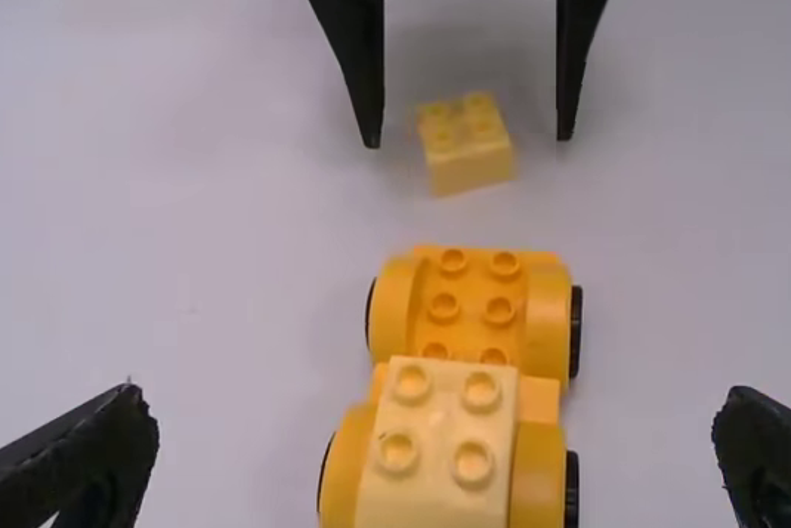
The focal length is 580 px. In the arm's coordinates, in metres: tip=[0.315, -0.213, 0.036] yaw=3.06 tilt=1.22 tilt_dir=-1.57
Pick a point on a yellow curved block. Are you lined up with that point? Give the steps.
Yellow curved block: pixel (488, 306)
Where the gripper would land if lowered vertically: (466, 488)
Offset right in the picture ≈ 0.007 m
Offset up in the picture ≈ 0.054 m
Picture right, in the arm's axes = (cos(yaw), sin(yaw)) = (cos(3.06), sin(3.06)) = (-0.997, 0.082)
Picture up, in the arm's axes = (-sin(yaw), cos(yaw)) = (-0.082, -0.997)
Move = offset right × picture right + offset up × picture up = 0.007 × (-0.997, 0.082) + 0.054 × (-0.082, -0.997) = (-0.011, -0.053) m
Target = tip + move = (0.315, -0.213) + (-0.011, -0.053) = (0.304, -0.266) m
Length of the move = √((-0.011)² + (-0.053)²) = 0.054 m
Lined up (within 0.02 m)? 0.054 ≥ 0.02, so no
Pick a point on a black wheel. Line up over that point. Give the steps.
Black wheel: pixel (572, 521)
Where the gripper would land if lowered vertically: (466, 488)
Offset right in the picture ≈ 0.020 m
Offset up in the picture ≈ -0.002 m
Picture right, in the arm's axes = (cos(yaw), sin(yaw)) = (cos(3.06), sin(3.06)) = (-0.997, 0.082)
Picture up, in the arm's axes = (-sin(yaw), cos(yaw)) = (-0.082, -0.997)
Move = offset right × picture right + offset up × picture up = 0.020 × (-0.997, 0.082) + (-0.002) × (-0.082, -0.997) = (-0.020, 0.004) m
Target = tip + move = (0.315, -0.213) + (-0.020, 0.004) = (0.295, -0.209) m
Length of the move = √((-0.020)² + 0.004²) = 0.02040 m
Lined up already (within 0.02 m)? 0.02040 ≥ 0.02, so no
